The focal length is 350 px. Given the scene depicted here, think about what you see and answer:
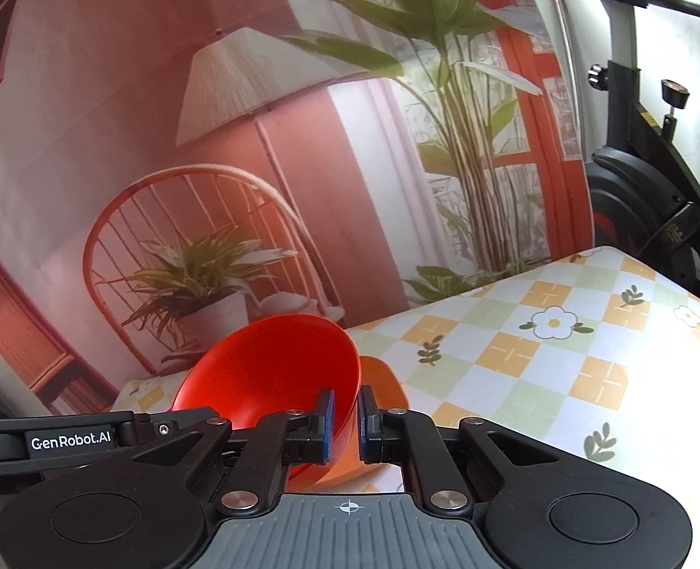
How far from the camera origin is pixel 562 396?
0.928 ft

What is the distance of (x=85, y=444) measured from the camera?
95 mm

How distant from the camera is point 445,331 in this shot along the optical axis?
1.407ft

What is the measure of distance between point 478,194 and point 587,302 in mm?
258

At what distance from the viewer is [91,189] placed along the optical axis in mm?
435

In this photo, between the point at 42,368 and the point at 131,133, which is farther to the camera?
the point at 42,368

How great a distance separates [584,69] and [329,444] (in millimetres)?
1121

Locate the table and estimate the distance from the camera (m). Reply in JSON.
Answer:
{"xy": [575, 361], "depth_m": 0.307}

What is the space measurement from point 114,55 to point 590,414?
28.44 inches

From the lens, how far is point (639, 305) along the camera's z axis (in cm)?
31.9

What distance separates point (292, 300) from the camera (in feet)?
2.029

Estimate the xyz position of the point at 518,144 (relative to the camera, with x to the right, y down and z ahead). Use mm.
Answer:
(273, -232, 503)

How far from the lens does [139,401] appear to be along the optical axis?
54.3 cm

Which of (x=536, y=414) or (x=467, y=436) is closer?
(x=467, y=436)

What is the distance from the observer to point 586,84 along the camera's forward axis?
2.345 feet

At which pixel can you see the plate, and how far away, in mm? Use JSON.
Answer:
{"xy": [385, 380], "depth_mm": 365}

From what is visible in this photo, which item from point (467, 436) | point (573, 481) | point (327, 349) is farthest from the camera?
point (327, 349)

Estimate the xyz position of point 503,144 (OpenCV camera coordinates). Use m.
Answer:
(0.245, -0.228, 0.504)

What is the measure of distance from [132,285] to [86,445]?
52.6cm
